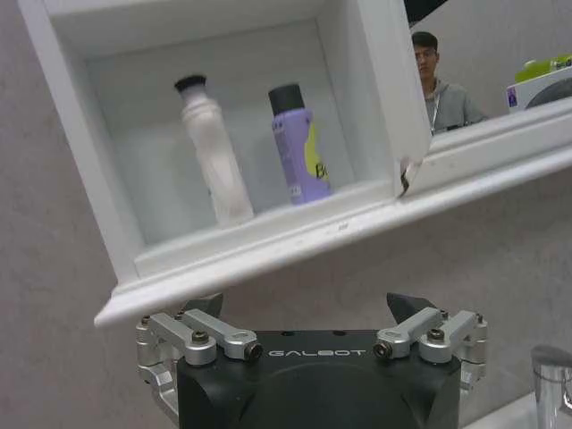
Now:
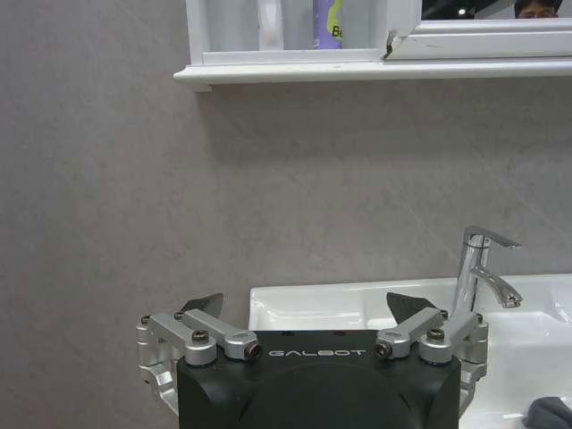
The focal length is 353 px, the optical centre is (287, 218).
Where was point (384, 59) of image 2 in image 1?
[401, 197]
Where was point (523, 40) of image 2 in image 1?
[550, 130]
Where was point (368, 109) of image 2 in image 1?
[370, 239]
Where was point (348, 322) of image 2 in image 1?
out of view
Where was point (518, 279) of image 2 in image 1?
out of view
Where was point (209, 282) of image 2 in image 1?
out of view
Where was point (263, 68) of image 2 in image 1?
[238, 263]
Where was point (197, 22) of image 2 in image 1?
[113, 219]
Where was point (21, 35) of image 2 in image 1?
out of view
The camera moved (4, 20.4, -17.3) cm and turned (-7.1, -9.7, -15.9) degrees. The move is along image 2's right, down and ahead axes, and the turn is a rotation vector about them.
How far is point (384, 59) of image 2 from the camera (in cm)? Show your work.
Match in image 1: (401, 197)
Lens distortion: small
With the camera's turn undone = (401, 197) rotated by (7.1, 9.7, 15.9) degrees = (480, 194)
Shift in y = 194 - 59 = 135 px
Pixels from centre = 194 - 218 = -24 px
Depth = (focal length * move down - pixels from centre * move ahead) / shift = (353 * 20.4 - (-24) * (-17.3)) / 135 = (7201.2 - 415.2) / 135 = 6786 / 135 = 50.3 cm
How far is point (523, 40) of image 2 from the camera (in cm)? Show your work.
Match in image 1: (550, 130)
Lens distortion: small
With the camera's turn undone = (550, 130) rotated by (7.1, 9.7, 15.9) degrees = (692, 165)
Shift in x = 692 - 523 = 169 px
Pixels from centre = 692 - 287 = 405 px
Depth = (focal length * move right - pixels from centre * move ahead) / shift = (353 * 4 - 405 * (-17.3)) / 169 = (1412 - (-7006.5)) / 169 = 8418.5 / 169 = 49.8 cm
